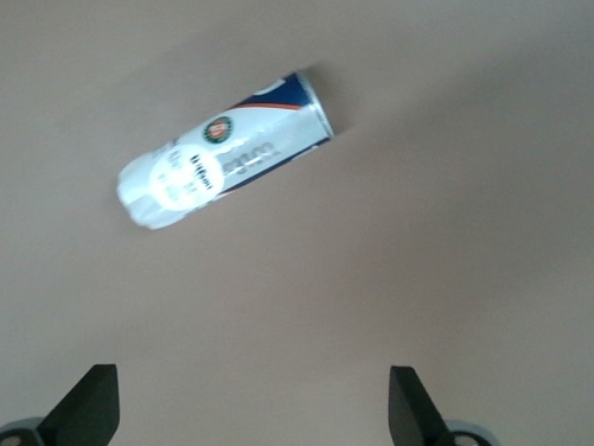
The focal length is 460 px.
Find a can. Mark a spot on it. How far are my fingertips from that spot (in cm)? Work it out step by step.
Where the fingertips would meet: at (253, 391), depth ≈ 16.4 cm
Can: at (280, 123), depth ≈ 41.3 cm
Forward = object depth - fingertip depth = 41.3 - 16.4 = 24.9 cm
Right of the fingertips ≈ 0.9 cm
Down from the fingertips ≈ -14.6 cm
Total distance = √(forward² + right² + down²) = √(24.9² + 0.9² + (-14.6)²) = 28.9 cm
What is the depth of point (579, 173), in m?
0.493
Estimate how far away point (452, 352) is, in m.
0.553
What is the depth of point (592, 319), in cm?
53.8
